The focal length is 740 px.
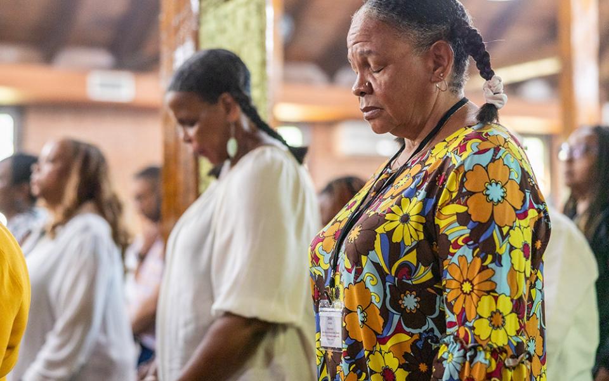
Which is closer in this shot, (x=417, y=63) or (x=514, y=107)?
(x=417, y=63)

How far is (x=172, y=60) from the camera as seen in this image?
268 cm

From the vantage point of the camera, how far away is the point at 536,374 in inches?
42.1

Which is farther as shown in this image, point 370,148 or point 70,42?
point 370,148

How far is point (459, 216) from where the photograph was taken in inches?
39.8

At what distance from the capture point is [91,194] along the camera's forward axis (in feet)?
9.10

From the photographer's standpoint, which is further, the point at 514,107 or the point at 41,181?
the point at 514,107

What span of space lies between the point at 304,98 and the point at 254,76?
6180 mm

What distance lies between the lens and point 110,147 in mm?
8477

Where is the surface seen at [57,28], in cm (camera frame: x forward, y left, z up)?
(739, 246, 161)

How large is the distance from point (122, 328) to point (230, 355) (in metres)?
1.09

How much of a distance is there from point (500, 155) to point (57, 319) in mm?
1870

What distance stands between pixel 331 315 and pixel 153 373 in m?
1.11

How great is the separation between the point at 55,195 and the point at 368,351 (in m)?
1.87

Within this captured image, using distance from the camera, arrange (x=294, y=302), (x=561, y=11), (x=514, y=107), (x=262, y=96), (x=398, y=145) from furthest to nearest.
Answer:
(x=514, y=107), (x=561, y=11), (x=262, y=96), (x=294, y=302), (x=398, y=145)

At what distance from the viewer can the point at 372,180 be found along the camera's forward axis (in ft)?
4.41

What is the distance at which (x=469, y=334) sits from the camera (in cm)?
98

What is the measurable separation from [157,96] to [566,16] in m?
4.65

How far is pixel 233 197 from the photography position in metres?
1.76

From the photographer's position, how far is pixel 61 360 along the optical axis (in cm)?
238

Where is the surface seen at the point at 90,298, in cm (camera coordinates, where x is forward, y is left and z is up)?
(248, 71, -36)

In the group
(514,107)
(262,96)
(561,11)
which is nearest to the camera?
(262,96)

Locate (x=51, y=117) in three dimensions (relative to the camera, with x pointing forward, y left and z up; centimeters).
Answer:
(811, 276, 79)
